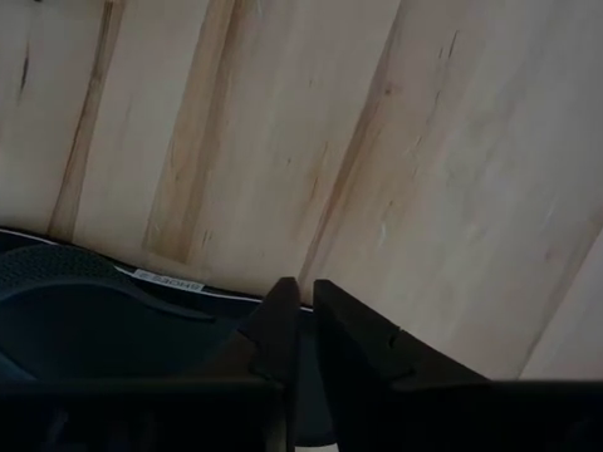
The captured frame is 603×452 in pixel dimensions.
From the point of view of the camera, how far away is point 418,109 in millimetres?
214

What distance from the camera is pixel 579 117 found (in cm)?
21.3

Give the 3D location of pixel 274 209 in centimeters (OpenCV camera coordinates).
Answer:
(-1.5, -0.9, 22.5)

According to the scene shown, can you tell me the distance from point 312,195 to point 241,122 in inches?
2.14

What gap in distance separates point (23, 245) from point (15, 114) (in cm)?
7.5

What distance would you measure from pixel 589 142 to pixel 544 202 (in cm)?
3.5

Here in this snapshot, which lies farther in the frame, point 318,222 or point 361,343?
point 318,222

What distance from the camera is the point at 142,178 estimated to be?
22.3 centimetres

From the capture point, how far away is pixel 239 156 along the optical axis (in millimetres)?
220

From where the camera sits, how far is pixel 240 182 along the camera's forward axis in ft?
0.729

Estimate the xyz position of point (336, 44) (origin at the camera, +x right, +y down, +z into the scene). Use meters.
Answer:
(0.017, -0.092, 0.208)

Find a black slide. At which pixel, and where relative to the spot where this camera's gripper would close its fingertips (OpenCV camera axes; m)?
(53,328), offset (-0.127, 0.032, 0.085)

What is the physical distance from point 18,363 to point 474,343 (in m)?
0.246

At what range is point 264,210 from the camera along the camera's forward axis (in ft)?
0.738

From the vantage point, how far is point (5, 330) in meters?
0.187

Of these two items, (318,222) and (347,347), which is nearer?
(347,347)

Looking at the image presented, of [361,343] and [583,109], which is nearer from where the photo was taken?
[361,343]

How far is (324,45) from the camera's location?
0.208 metres
